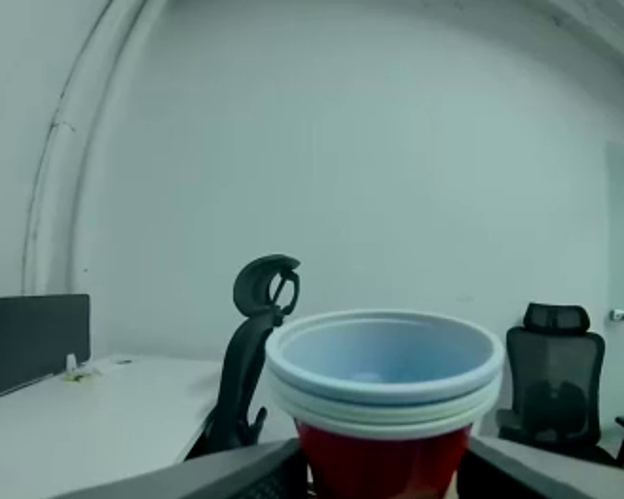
### How much distance separates the camera from point (552, 154) in feet? Round it. Leave out the unit.
5

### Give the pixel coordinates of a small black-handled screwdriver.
not found

### Need to know the nearer one: point (439, 177) or the cups seen at (385, 473).
cups seen at (385, 473)

